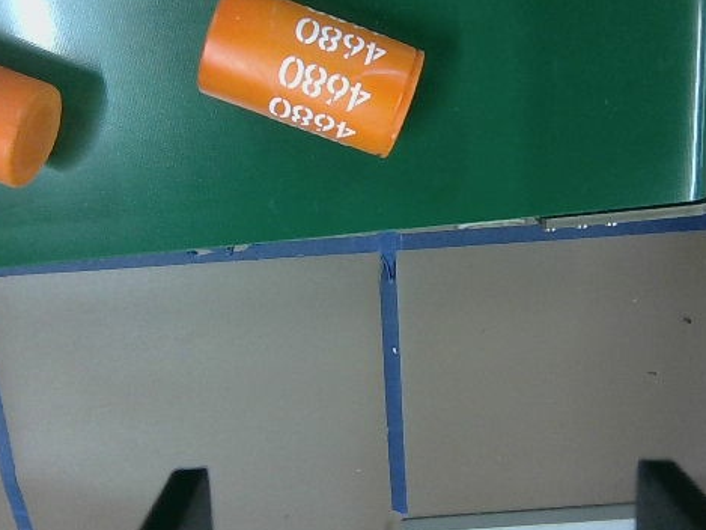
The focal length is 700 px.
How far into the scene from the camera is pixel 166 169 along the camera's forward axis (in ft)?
1.04

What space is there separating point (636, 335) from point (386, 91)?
0.799 feet

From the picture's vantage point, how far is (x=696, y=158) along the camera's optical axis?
310 mm

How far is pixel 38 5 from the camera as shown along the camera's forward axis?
0.29 metres

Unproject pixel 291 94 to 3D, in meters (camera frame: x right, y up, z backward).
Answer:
(-0.024, 0.067, -0.272)

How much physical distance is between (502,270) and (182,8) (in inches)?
8.82

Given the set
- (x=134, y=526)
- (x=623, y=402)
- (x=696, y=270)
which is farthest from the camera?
(x=134, y=526)

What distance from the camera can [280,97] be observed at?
0.27m

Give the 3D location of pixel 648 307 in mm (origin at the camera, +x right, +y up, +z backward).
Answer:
(175, -25, -413)

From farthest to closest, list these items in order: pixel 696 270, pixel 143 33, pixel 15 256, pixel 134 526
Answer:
pixel 134 526, pixel 696 270, pixel 15 256, pixel 143 33

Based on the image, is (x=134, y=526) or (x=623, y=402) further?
(x=134, y=526)

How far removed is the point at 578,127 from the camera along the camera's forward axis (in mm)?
307

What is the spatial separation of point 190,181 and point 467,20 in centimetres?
14.1

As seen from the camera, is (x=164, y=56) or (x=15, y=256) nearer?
(x=164, y=56)

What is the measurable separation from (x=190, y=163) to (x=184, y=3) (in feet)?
0.23

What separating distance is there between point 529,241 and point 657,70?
5.03 inches

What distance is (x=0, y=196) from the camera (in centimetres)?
32.2

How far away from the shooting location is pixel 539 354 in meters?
0.42

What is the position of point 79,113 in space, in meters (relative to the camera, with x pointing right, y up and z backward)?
(-0.121, 0.067, -0.310)

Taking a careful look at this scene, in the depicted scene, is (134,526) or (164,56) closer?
(164,56)

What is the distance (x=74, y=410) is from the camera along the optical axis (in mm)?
441

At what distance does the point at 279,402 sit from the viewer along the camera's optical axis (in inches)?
17.24

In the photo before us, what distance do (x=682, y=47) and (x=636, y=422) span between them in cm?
24.4
